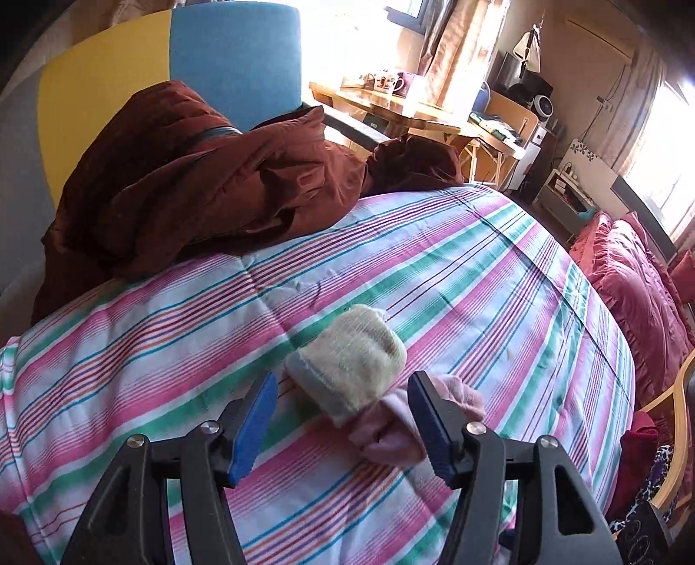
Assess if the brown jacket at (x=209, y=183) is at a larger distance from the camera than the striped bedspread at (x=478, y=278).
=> No
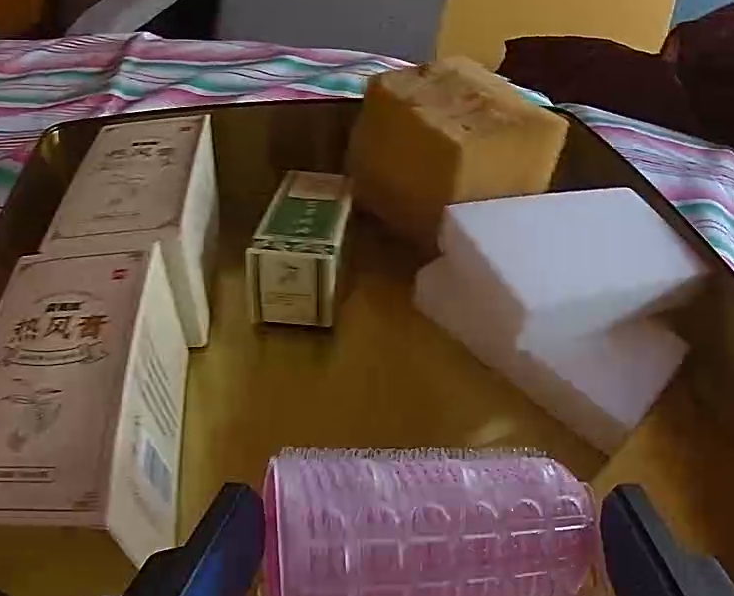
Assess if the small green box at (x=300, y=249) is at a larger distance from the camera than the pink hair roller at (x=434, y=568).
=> Yes
